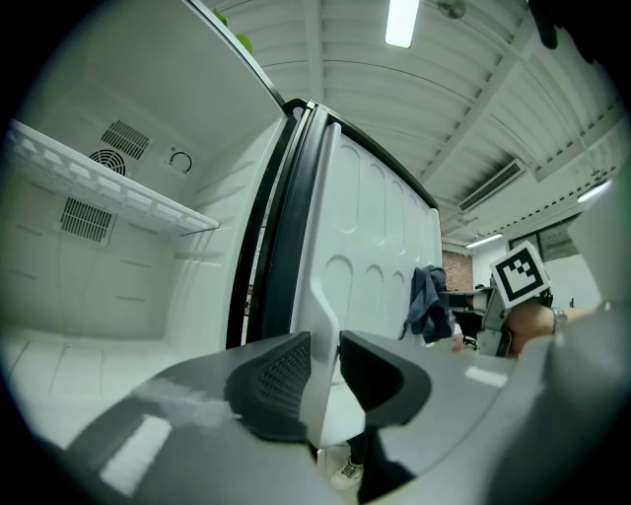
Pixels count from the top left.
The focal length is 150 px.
> Length of the straight line joining the door shelf @ (320, 325) and the point at (339, 243)?
(A) 1 inch (B) 4 inches (C) 2 inches (D) 7 inches
B
> Give me the range from the camera to the door shelf @ (320, 325).
(A) 14 inches (B) 7 inches (C) 5 inches (D) 9 inches
C
> How far does the point at (344, 176) lie from the point of view of this shot?
(A) 33 inches (B) 70 inches (C) 7 inches (D) 16 inches
C
> How much is the distance from the point at (454, 205) to the point at (283, 377)?
(A) 149 inches (B) 45 inches (C) 271 inches (D) 82 inches
A
> What's the range from the camera to the point at (283, 377)?
(A) 2 inches (B) 3 inches (C) 1 inch
B
